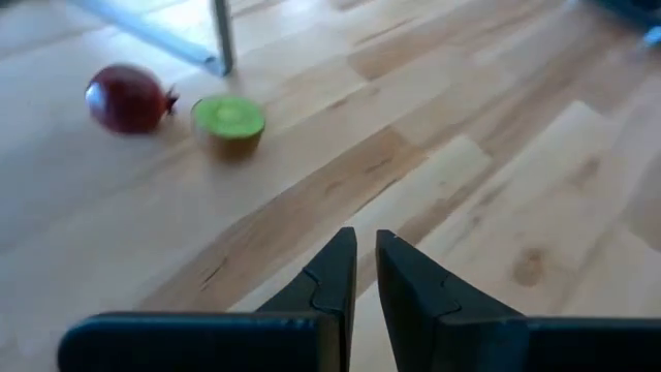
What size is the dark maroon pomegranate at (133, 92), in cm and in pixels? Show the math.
True size: about 4.6 cm
Edge pixels: (106, 126), (150, 73)
Apparent size = sqrt((150 - 106)^2 + (126 - 73)^2) = 69 px
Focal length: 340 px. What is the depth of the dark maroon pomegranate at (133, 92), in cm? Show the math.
Depth = focal length * true size / apparent size = 340 * 4.6 / 69 = 22.7 cm
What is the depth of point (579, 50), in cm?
38.4
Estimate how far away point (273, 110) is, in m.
0.272
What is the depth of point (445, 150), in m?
0.280
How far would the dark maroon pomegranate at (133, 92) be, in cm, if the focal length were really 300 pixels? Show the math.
Depth = focal length * true size / apparent size = 300 * 4.6 / 69 = 20.0 cm
